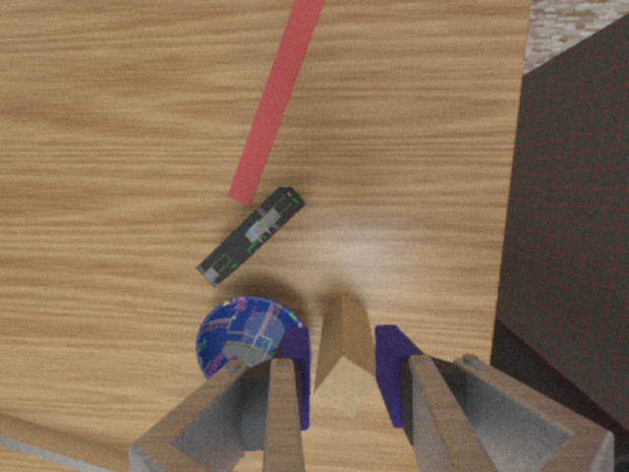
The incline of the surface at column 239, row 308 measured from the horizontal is 48 degrees.
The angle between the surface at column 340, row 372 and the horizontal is 0 degrees.
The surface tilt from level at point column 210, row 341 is 61 degrees.
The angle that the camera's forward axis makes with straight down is 11 degrees.
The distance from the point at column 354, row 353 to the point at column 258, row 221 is 5 in.
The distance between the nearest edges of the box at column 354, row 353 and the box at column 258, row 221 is 4 in.
